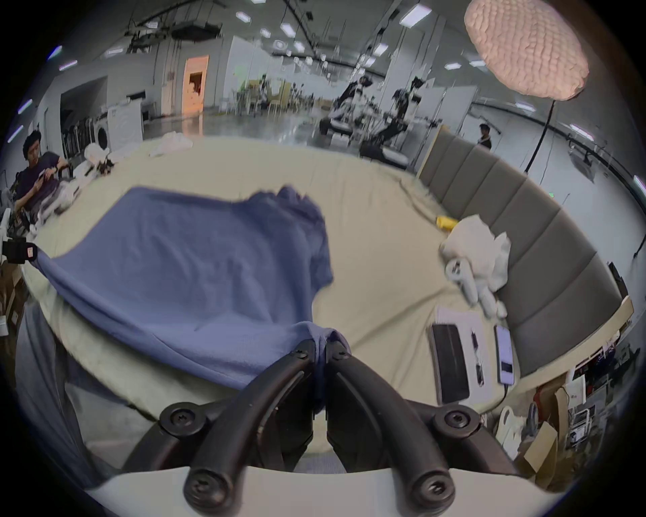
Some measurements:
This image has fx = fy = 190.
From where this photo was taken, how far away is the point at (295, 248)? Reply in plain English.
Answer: The point at (295, 248) appears at a camera distance of 34.4 cm.
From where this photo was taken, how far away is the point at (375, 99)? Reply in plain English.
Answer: The point at (375, 99) appears at a camera distance of 385.6 cm.
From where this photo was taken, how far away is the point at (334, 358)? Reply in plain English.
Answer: The point at (334, 358) appears at a camera distance of 8.3 cm.
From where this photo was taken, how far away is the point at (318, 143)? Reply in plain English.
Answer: The point at (318, 143) appears at a camera distance of 292.3 cm.
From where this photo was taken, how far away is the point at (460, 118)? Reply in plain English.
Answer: The point at (460, 118) appears at a camera distance of 155.6 cm.
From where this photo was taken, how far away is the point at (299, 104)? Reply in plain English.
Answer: The point at (299, 104) appears at a camera distance of 478.8 cm.
